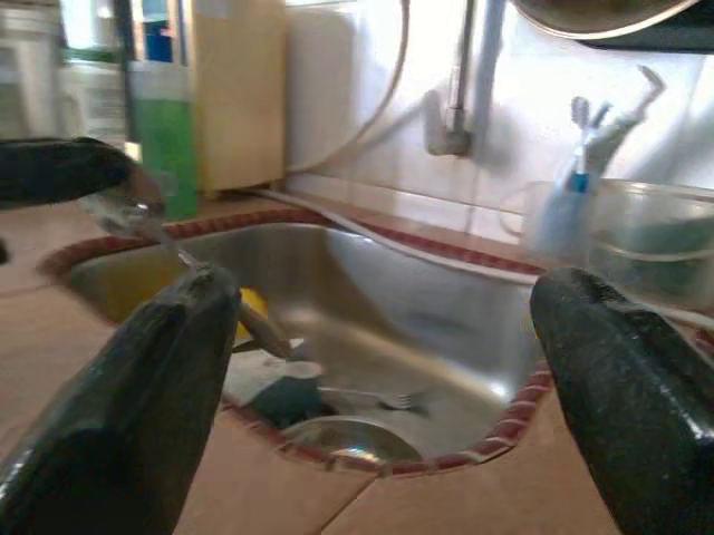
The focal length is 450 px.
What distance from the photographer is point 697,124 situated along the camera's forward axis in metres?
0.401

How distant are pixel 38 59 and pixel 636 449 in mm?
1059

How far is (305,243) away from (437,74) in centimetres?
26.7

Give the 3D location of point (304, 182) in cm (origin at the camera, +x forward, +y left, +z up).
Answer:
(71.3, 8.1, 12.5)

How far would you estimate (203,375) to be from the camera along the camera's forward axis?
0.249 feet

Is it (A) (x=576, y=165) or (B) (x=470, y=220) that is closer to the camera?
(A) (x=576, y=165)

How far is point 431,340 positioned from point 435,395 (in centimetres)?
6.1

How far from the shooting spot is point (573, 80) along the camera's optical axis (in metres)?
0.454

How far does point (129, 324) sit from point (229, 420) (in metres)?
0.155

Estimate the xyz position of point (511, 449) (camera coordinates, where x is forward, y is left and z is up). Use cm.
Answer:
(20.2, -7.1, -8.6)

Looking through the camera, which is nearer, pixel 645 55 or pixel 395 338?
pixel 645 55

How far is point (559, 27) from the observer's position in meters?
0.423

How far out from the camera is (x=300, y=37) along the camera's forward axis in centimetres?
66.0

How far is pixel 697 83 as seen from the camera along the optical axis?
15.55 inches

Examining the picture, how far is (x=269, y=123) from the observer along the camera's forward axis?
651 millimetres

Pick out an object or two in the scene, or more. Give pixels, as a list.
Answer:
- spoon (165,239)

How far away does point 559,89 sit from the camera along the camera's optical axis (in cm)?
46.4

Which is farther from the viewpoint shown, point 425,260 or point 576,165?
point 425,260
